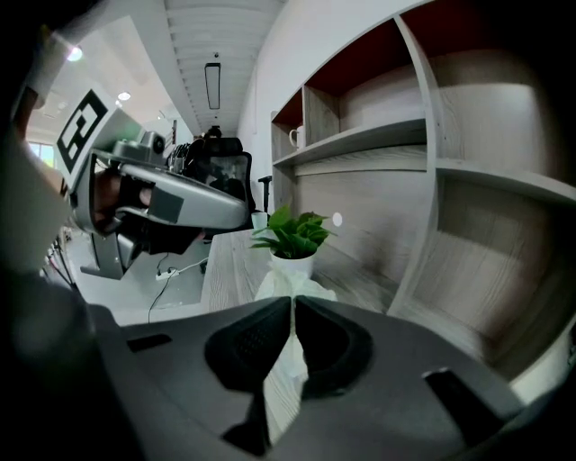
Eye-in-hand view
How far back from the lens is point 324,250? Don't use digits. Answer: four hundred ninety-two millimetres
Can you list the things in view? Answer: In view are a potted plant, wooden shelves, a mug, a black office chair, a second gripper device with a square marker, some cables, a ceiling light and a pale tissue-like sheet held in the gripper.
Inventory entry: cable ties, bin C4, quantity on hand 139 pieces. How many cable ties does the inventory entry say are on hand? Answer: The entry lists 139 pieces on hand.
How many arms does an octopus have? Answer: An octopus has eight arms.
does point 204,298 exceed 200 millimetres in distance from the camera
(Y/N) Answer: Y
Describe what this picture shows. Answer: A gripper with black fingers holds a thin, pale sheet in front of a wood-grain desk with shelving, while another gripper device with a black and white marker is seen on the left.
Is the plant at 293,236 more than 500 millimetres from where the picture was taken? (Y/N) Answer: N
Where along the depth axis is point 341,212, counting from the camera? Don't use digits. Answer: four hundred forty-eight millimetres
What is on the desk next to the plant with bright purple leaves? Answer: The plant's leaves are actually green, and it sits on a wood-grain surface beside the shelving.
